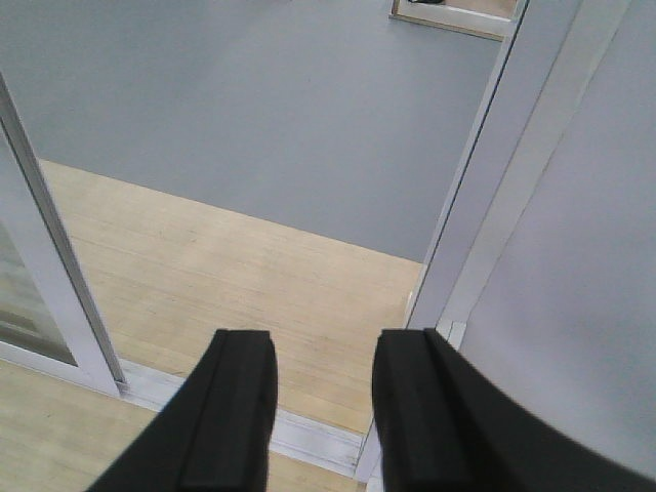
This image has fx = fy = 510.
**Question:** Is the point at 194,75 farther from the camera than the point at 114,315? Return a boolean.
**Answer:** True

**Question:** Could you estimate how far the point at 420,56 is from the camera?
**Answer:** 7.6 feet.

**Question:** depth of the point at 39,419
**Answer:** 3.4 feet.

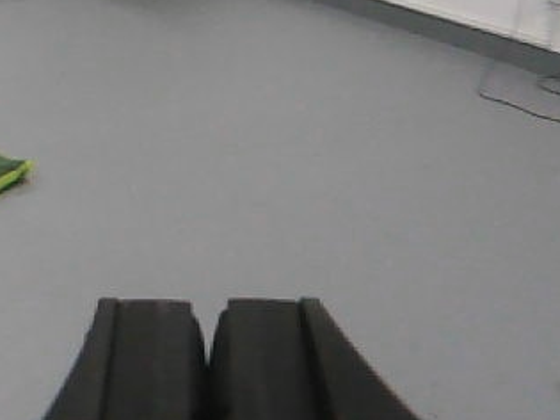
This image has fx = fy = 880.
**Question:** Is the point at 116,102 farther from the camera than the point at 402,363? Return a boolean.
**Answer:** True

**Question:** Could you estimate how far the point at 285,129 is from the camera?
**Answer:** 8.7 feet.

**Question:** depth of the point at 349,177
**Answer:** 7.7 feet.

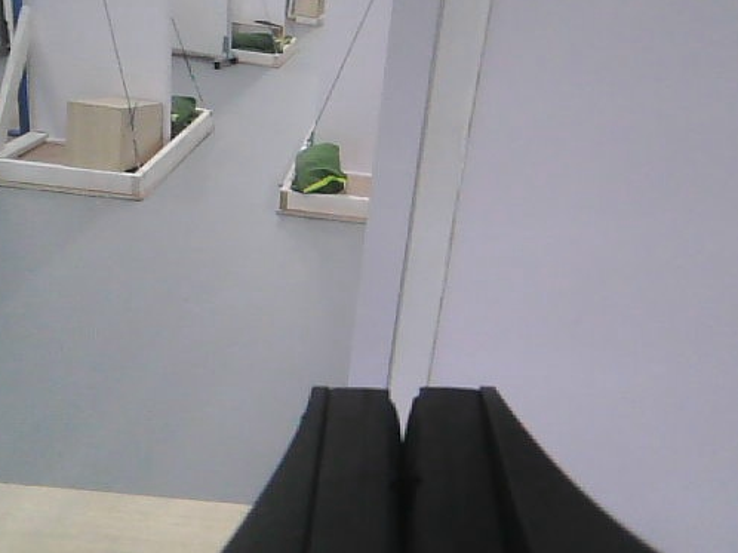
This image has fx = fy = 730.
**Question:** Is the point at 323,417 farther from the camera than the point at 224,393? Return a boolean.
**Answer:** False

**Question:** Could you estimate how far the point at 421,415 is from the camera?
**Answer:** 0.3 feet.

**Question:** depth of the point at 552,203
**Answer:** 1.7 feet.

